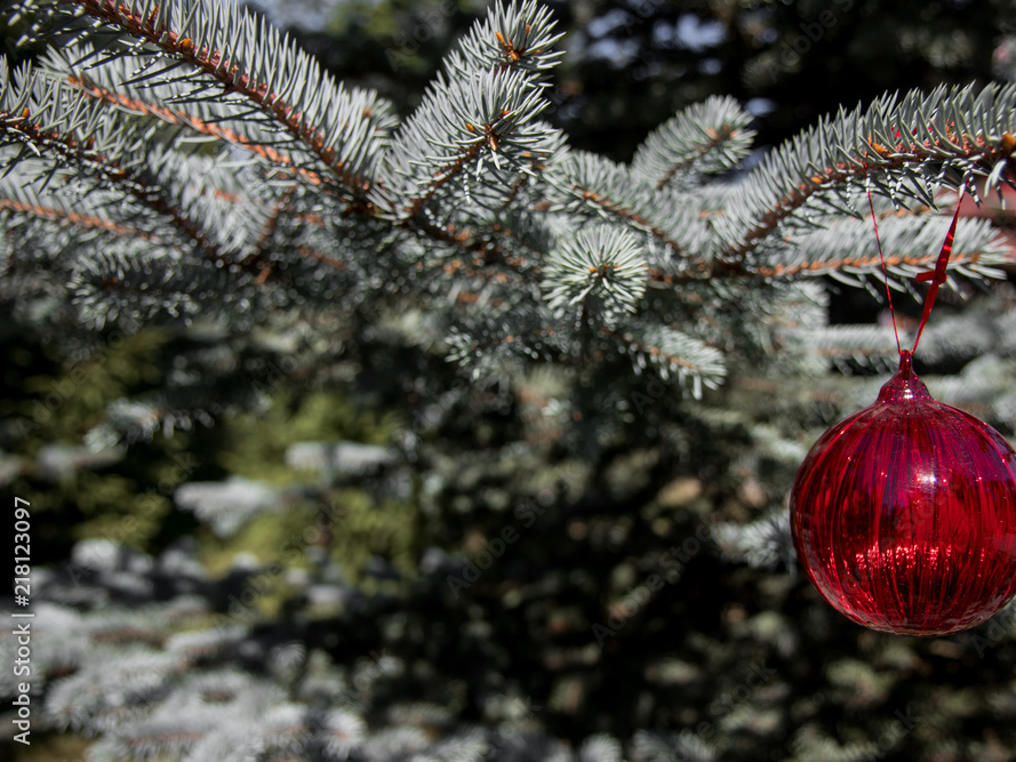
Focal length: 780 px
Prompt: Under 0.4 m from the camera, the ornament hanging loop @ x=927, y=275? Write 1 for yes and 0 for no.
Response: 1

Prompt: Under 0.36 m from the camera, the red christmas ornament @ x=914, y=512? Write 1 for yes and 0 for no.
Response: 1

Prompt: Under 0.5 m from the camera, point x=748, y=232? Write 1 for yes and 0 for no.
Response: 1

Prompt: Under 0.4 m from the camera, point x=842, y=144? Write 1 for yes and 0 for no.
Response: 1

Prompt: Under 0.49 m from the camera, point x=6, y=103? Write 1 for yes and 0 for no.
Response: 1

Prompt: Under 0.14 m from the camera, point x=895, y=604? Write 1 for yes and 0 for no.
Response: 0

